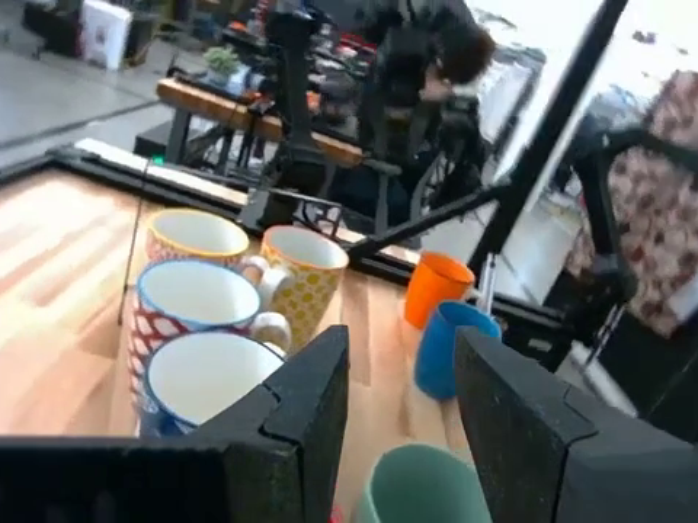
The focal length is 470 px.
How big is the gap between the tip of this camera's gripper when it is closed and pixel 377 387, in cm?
47.2

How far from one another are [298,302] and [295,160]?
36.7 centimetres

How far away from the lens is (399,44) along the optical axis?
1.671 ft

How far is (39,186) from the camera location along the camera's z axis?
0.711m

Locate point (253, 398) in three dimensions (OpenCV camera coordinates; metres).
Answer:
(-0.014, 0.020, 0.070)

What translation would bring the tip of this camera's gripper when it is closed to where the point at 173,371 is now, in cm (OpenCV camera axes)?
(-11.2, 4.2, 15.8)

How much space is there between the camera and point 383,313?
72.8 cm

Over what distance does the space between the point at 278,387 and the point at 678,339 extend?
2.935 meters

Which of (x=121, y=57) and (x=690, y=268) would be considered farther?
(x=121, y=57)

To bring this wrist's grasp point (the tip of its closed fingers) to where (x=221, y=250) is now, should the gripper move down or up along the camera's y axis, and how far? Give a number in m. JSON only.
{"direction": "up", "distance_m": 0.029}

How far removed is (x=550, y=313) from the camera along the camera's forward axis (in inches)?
36.49

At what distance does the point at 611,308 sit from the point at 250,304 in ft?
2.481

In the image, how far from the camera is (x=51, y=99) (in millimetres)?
3910

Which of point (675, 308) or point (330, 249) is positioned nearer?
point (330, 249)

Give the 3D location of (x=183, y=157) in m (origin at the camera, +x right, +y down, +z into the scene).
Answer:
(-0.669, -0.423, 1.940)

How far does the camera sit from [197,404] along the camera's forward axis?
0.839ft

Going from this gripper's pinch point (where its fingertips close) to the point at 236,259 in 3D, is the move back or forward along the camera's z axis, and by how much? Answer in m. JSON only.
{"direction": "forward", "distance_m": 0.300}

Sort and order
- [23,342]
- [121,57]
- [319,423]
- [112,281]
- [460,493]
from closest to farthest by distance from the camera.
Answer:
[319,423] < [460,493] < [23,342] < [112,281] < [121,57]

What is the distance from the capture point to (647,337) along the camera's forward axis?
257.9 cm

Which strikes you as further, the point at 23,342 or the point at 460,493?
the point at 23,342

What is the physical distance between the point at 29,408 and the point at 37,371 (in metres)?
0.044

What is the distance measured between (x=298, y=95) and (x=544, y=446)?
0.796 metres

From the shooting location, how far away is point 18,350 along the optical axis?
430 mm

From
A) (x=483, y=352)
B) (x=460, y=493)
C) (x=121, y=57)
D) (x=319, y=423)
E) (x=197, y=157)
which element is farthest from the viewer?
(x=121, y=57)

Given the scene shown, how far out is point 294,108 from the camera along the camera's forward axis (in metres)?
0.788

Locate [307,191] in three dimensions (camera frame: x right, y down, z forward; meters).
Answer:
(-0.067, -0.115, 0.778)

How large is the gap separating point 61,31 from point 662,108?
563.0 centimetres
